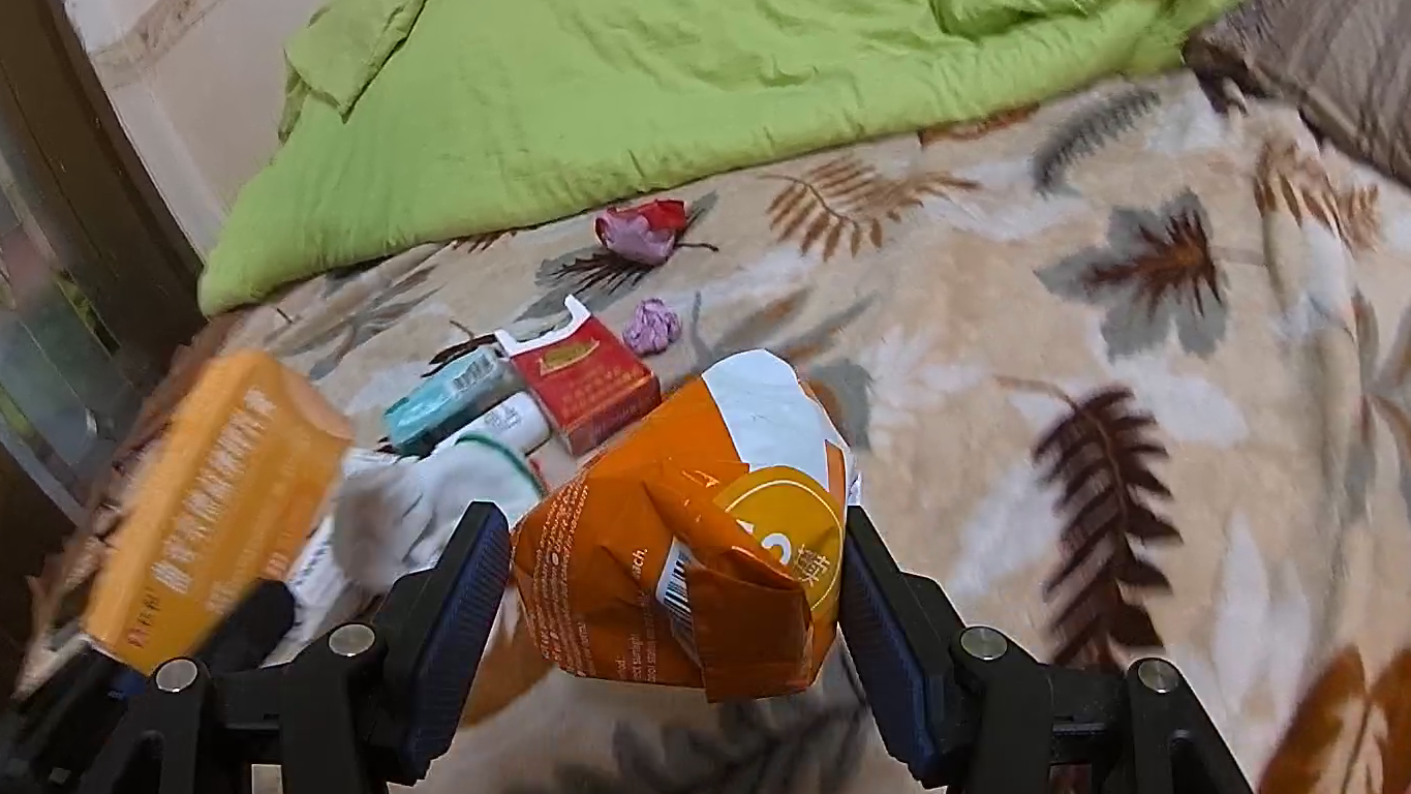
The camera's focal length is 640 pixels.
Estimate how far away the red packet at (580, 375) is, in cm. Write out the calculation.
Actual size: about 5.5 cm
Opposite edges: (542, 403), (627, 344)
Size in pixels = sqrt((627 - 542)^2 + (403 - 344)^2) = 103 px
Depth = focal length * actual size / size in pixels = 640 * 5.5 / 103 = 34.2 cm
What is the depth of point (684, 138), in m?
0.522
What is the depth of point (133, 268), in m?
0.875
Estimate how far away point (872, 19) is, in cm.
53.5
